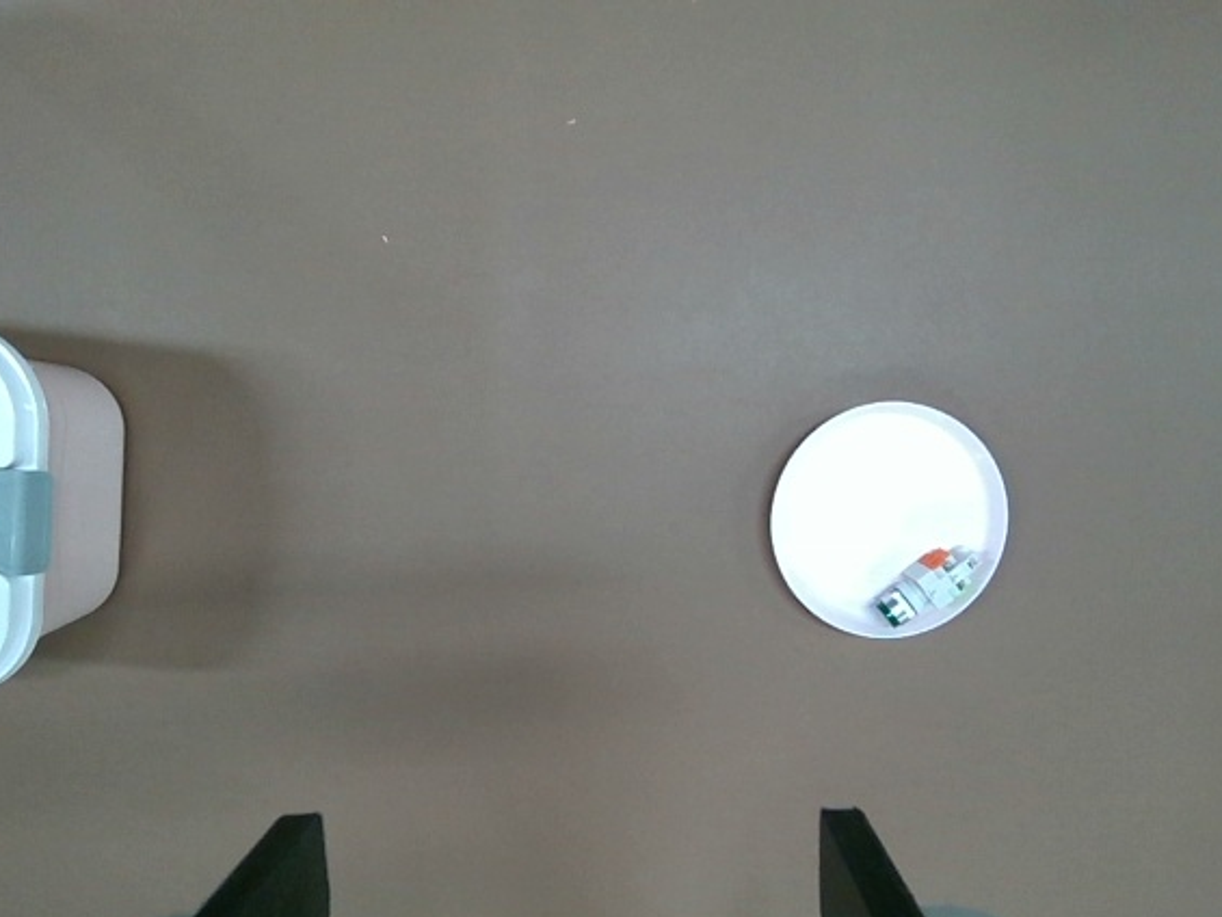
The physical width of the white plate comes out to 18.4cm.
